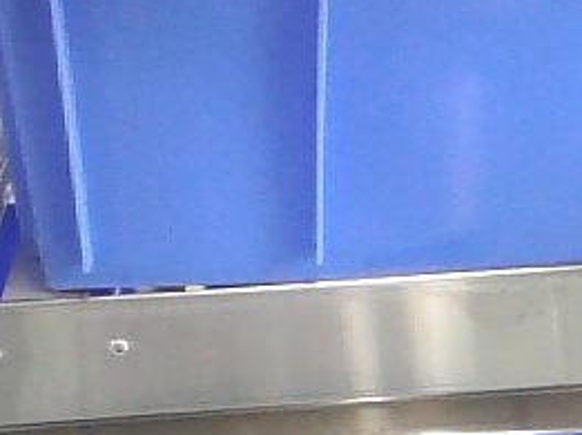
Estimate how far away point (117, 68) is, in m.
0.434
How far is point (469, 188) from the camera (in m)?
0.473
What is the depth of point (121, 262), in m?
0.481
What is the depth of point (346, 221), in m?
0.482
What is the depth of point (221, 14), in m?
0.428
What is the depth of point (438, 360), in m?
0.524
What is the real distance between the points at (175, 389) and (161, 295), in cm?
5.1
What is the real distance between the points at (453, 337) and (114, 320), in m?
0.156
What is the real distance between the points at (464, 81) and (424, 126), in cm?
2.5
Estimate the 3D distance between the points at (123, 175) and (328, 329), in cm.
11.7
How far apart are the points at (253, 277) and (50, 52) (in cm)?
13.1
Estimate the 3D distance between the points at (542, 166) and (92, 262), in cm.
19.9
